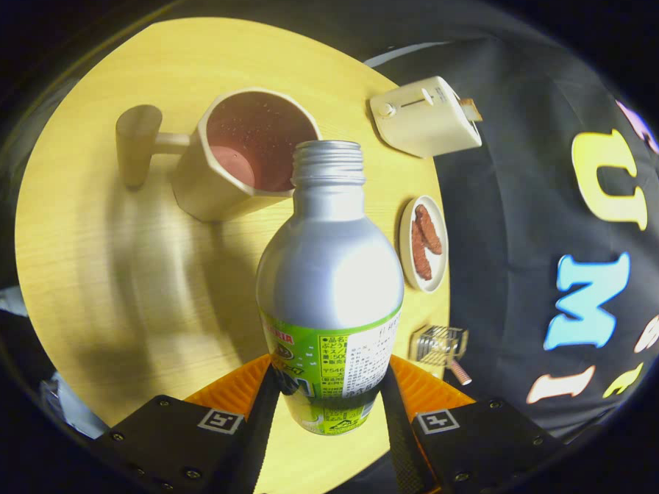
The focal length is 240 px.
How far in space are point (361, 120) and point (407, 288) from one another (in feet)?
1.22

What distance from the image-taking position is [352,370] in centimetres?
8.6

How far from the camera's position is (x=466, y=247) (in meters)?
0.62

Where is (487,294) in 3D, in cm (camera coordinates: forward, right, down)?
(58.2, 46.4, 15.0)

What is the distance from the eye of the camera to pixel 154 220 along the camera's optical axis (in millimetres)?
182

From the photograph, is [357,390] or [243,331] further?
[243,331]

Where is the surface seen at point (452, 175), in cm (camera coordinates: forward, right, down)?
(63.2, 36.8, -25.5)

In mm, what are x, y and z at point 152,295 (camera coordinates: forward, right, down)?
(173, -162, 47)

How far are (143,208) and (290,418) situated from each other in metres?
0.33

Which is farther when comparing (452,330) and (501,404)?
(452,330)

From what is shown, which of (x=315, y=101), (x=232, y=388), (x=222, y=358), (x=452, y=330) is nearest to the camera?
(x=232, y=388)

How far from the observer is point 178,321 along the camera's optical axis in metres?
0.18

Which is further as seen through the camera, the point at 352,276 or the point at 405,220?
the point at 405,220

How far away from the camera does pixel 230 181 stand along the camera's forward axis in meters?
0.13

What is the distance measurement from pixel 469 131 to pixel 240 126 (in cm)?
38.9

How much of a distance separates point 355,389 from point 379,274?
0.07 m

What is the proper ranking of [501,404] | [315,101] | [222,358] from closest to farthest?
[501,404] → [222,358] → [315,101]

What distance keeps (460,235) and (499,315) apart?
30.3 cm

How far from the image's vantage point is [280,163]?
20.2 cm

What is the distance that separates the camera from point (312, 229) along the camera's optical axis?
8.4 centimetres

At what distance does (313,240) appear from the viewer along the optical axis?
0.08 meters

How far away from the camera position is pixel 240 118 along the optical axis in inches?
6.63

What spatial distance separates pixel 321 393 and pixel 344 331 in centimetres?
4.8
